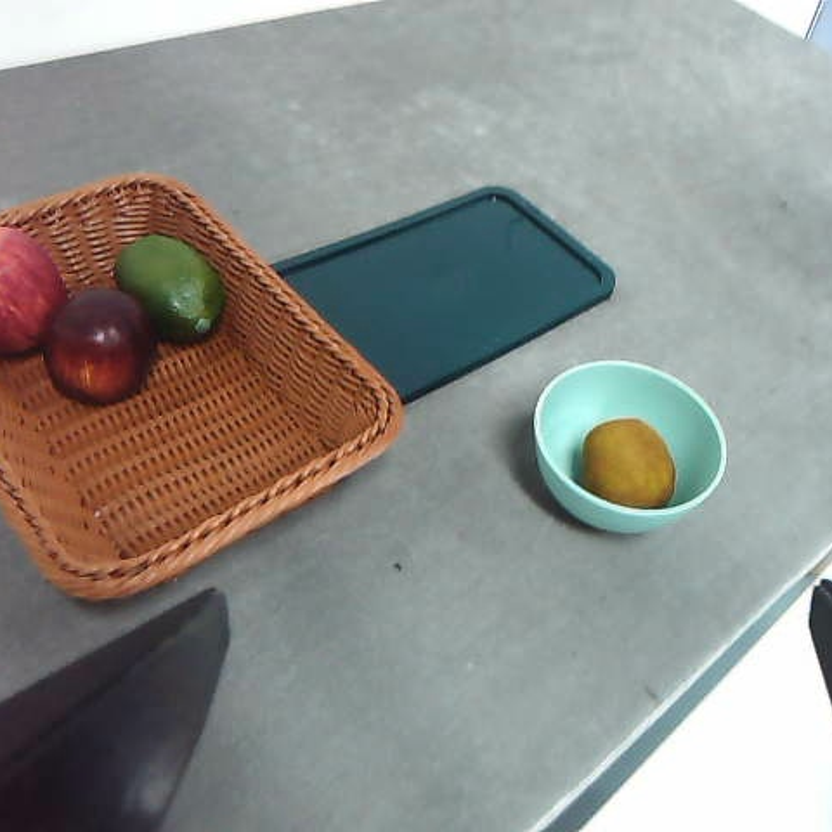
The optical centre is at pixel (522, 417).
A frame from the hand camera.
<question>If the gripper had to move its fingertip point to the plum, what x, y, z displacement in centimeters along the camera axes (x right, y down, z forward) would that be?</question>
<answer>(-24.2, -7.1, 32.7)</answer>
<question>Tell me the x, y and z of the avocado as seen from the camera, in centimeters, with x right, y down, z forward.</question>
<answer>(-21.8, -8.1, 49.1)</answer>
